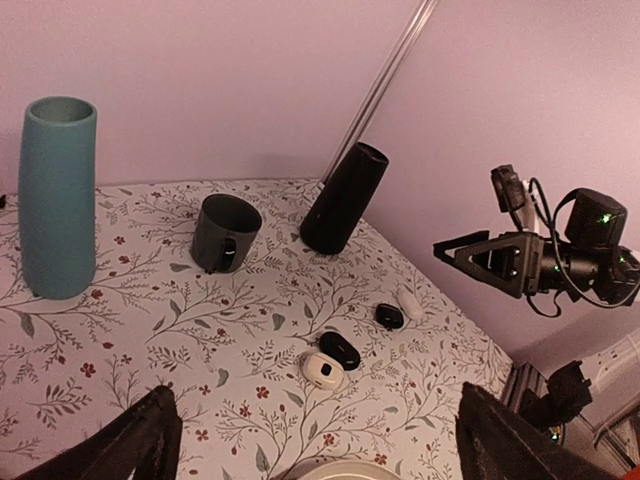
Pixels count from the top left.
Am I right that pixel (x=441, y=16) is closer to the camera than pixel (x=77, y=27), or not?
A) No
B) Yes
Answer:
A
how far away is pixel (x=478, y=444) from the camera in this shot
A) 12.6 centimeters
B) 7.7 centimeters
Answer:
B
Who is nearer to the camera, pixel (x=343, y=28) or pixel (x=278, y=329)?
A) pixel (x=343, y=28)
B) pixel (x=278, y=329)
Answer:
B
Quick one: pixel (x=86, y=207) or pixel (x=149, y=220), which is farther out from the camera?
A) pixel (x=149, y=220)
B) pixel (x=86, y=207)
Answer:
A
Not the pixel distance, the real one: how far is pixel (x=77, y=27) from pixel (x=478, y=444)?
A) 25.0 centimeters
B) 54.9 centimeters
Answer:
B
